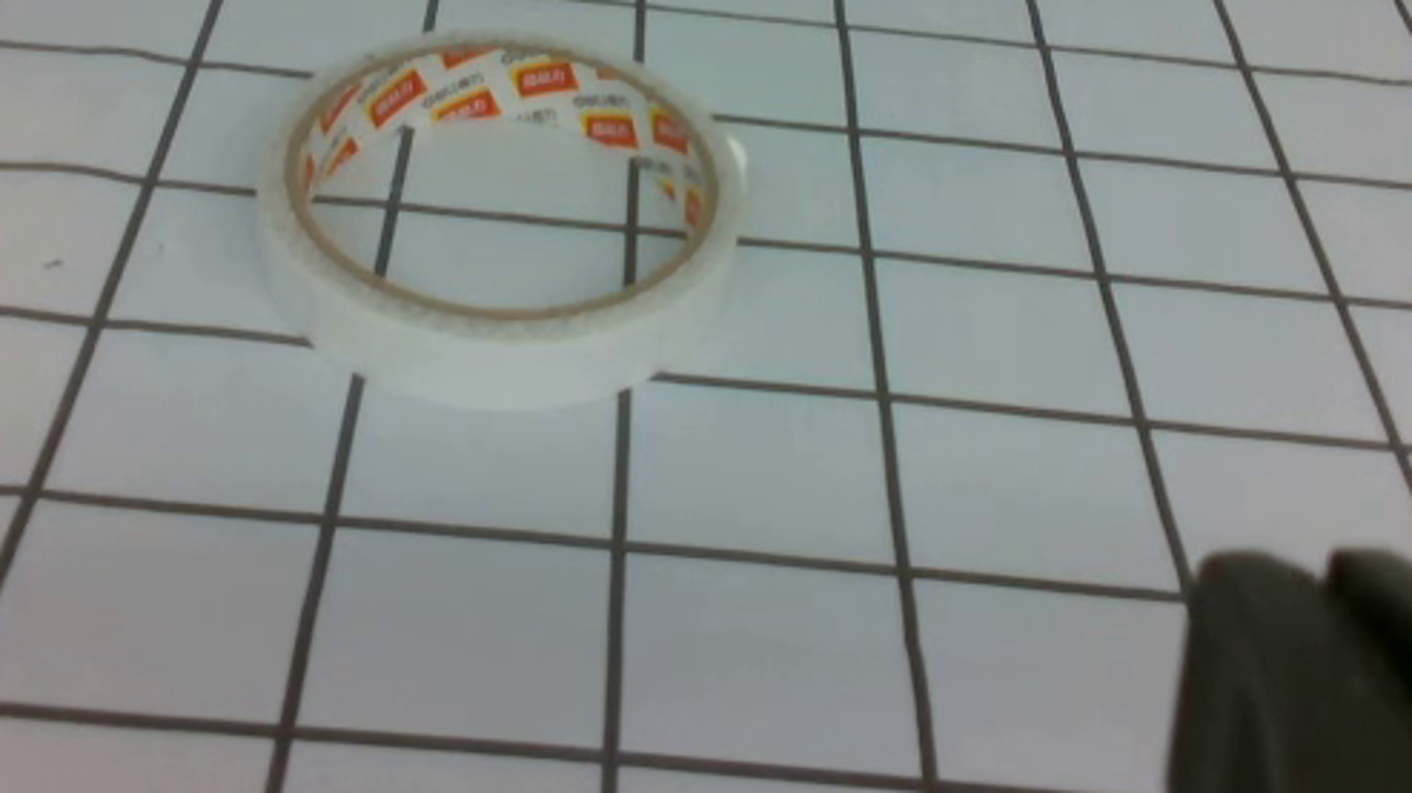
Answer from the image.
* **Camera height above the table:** 23.6 cm
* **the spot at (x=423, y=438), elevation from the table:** 0.0 cm
